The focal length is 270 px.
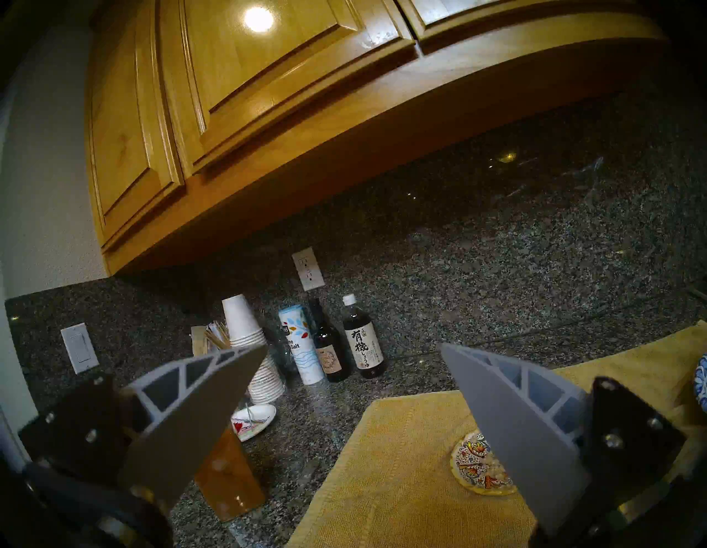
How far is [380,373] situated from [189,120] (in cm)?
66.2

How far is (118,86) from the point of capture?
1.635ft

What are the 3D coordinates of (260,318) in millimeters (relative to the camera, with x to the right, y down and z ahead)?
(-288, 137, 827)

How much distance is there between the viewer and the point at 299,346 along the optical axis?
0.700 metres

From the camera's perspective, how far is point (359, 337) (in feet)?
2.022

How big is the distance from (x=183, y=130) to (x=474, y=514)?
0.695 metres

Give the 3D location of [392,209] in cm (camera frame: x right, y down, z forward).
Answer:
(9.4, -15.5, 63.1)

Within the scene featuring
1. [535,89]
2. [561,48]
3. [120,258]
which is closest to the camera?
[561,48]

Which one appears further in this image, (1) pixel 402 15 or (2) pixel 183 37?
(2) pixel 183 37

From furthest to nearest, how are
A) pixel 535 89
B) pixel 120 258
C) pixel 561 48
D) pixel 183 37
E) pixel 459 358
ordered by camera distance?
pixel 120 258 > pixel 183 37 > pixel 535 89 > pixel 561 48 > pixel 459 358

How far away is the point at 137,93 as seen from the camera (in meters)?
0.472

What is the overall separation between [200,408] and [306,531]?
1.043 ft

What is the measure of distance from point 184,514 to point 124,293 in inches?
23.84

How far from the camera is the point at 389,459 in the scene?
0.347 metres

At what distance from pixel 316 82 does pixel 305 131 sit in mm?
69

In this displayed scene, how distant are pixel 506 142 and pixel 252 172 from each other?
51.0 cm

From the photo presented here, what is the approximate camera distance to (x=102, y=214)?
58.7 centimetres

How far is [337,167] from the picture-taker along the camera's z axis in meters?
0.496

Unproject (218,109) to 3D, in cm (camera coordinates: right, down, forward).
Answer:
(-22.2, -27.5, 40.4)

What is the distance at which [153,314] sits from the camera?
2.397 feet

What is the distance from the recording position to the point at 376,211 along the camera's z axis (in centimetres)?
64.5

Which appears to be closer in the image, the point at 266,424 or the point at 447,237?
the point at 266,424

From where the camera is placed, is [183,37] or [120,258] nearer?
[183,37]
